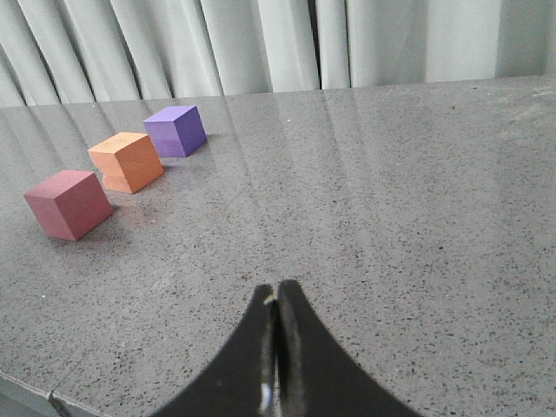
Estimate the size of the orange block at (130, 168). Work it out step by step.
Real size ≈ 8.2 cm
Endpoints: (114, 135), (140, 188)
Apparent size = sqrt((140 - 114)^2 + (188 - 135)^2) = 59 px
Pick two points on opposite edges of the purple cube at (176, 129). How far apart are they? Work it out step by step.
Real size ≈ 8.3 cm
Endpoints: (166, 108), (189, 154)
Apparent size = sqrt((189 - 166)^2 + (154 - 108)^2) = 51 px
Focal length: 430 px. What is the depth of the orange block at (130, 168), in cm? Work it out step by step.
Distance = focal length * real size / apparent size = 430 * 8.2 / 59 = 59.8 cm
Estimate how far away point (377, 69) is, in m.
0.723
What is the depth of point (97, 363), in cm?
33.4
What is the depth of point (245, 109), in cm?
77.6
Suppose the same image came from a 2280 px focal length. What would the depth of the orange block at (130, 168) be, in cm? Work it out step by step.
Distance = focal length * real size / apparent size = 2280 * 8.2 / 59 = 316.9 cm
